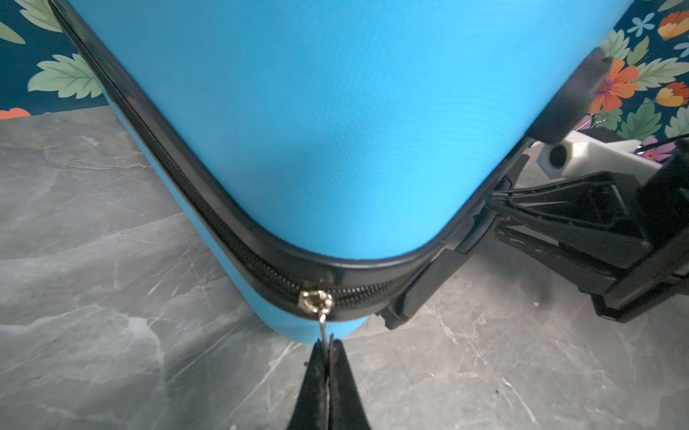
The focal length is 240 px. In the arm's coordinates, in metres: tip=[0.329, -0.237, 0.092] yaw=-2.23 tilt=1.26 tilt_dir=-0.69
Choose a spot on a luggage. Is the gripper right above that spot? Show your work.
Luggage: at (326, 126)
Spot straight below the gripper: (313, 403)
Gap right in the image ≈ -0.010 m (measured in the arm's xy plane; from this camera angle, the point appears right of the landing spot)
Gap up in the image ≈ 0.019 m
Image right, in the arm's axes = (cos(yaw), sin(yaw)) = (cos(-2.23), sin(-2.23)) = (-0.612, -0.790)
Image up, in the arm's axes = (-sin(yaw), cos(yaw)) = (0.790, -0.612)
Move = gap right × image right + gap up × image up = -0.010 × (-0.612, -0.790) + 0.019 × (0.790, -0.612) = (0.021, -0.004) m
Goal = tip + move = (0.329, -0.237) + (0.021, -0.004) = (0.350, -0.241) m
Distance to move = √(0.021² + (-0.004)²) = 0.021 m
Lined up (within 0.02 m)? 0.021 ≥ 0.02, so no
